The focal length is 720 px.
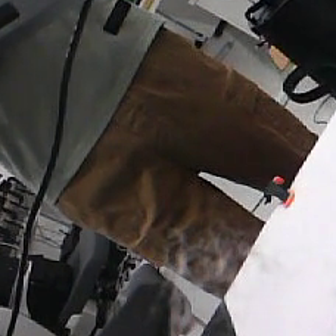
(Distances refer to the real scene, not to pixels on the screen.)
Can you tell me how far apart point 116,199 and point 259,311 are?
1.272 ft

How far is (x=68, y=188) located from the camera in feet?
3.201

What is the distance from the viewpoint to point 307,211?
2.068 ft

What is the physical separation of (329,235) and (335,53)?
0.869 ft

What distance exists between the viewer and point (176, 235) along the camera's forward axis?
3.206 ft

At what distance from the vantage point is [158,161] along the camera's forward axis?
97.9 cm

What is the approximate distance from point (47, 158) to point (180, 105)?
184 mm

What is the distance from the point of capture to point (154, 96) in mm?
944

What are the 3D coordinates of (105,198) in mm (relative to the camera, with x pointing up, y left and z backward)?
(-40, 82, -978)

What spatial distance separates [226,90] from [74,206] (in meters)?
0.256

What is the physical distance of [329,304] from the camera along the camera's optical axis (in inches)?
20.99

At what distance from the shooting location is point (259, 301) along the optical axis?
2.095 feet

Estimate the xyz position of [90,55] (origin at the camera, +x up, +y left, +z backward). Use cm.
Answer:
(14.4, 9.8, -93.5)

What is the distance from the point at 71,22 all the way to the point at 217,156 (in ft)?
0.852

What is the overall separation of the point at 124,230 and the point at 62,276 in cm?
143.8

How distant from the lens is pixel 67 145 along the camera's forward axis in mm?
953

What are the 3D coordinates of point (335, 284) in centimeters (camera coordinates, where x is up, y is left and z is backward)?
(-8.8, -12.5, -53.6)

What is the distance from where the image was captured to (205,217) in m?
0.978
